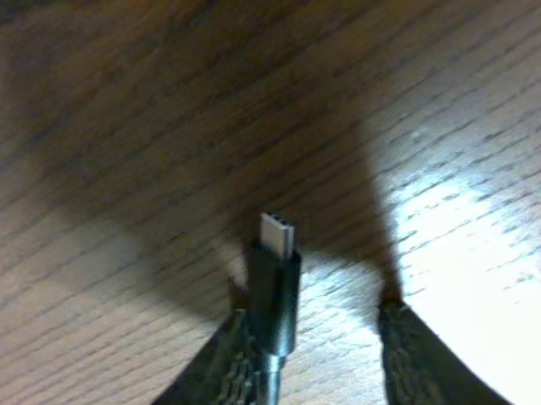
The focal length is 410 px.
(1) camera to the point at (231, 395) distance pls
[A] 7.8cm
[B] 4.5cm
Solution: A
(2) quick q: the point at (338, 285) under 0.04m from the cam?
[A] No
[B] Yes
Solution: A
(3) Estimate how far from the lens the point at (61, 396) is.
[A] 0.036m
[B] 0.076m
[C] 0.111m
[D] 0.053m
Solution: C
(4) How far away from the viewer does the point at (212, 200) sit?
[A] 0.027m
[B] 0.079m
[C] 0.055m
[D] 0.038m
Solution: B
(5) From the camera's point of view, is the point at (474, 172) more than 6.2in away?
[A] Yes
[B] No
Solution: B
